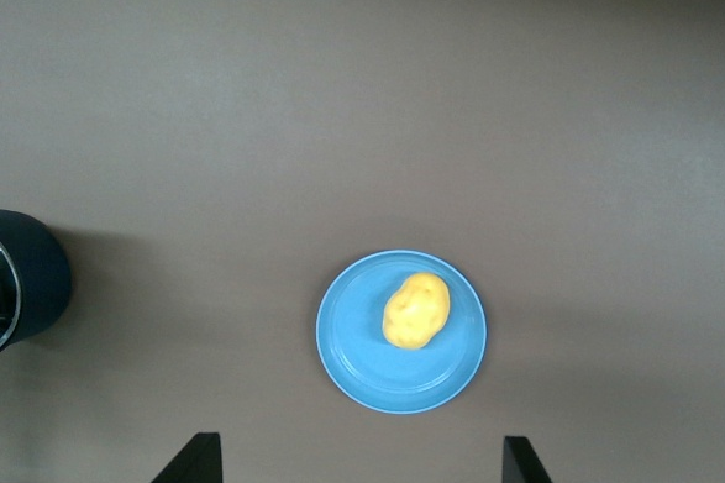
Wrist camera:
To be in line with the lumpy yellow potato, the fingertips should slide 1.4 in to the right.
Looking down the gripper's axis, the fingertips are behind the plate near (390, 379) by 16.0 in.
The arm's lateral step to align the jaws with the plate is 0.2 in to the right.
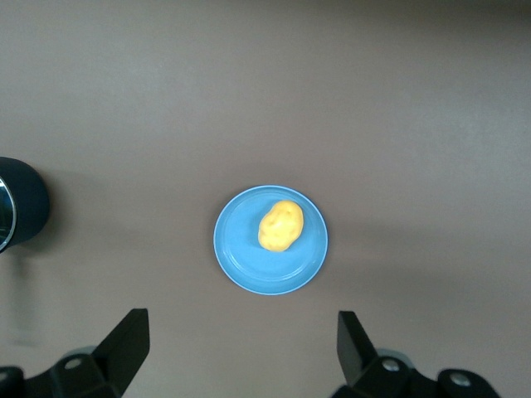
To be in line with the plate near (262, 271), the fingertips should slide 0.2 in to the right.
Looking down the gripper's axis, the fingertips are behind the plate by 16.0 in.
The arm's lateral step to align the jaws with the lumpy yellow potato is 1.4 in to the right.
